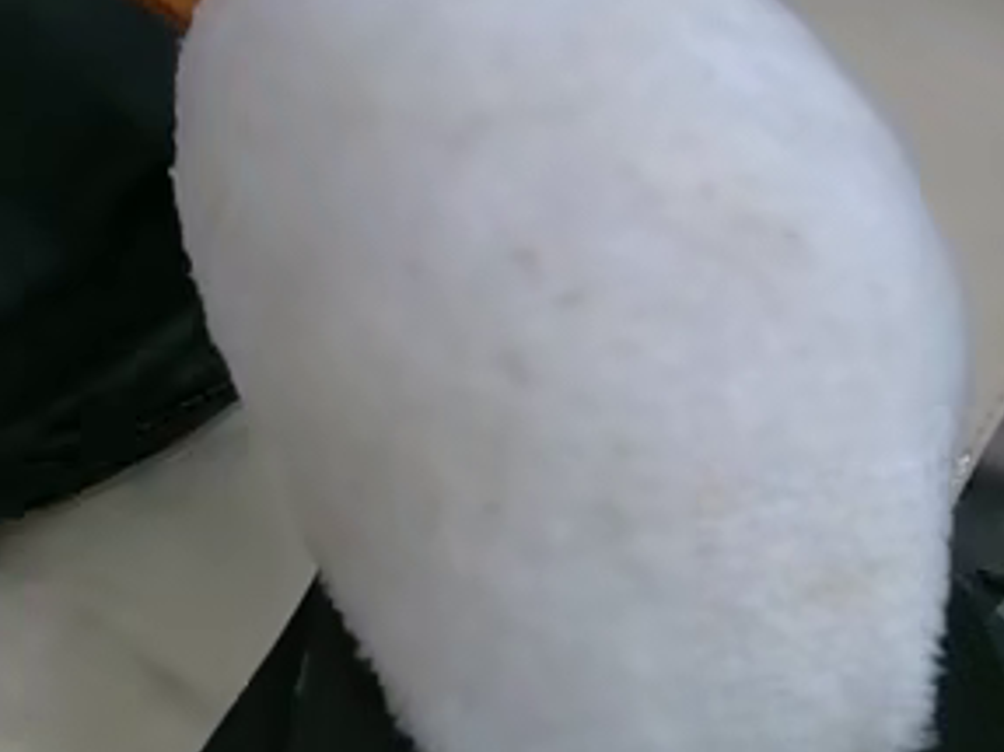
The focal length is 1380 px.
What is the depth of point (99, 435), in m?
0.151
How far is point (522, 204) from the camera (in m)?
0.063
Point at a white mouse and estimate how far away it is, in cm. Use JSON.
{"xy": [578, 281], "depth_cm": 6.1}
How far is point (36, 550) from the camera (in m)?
0.146
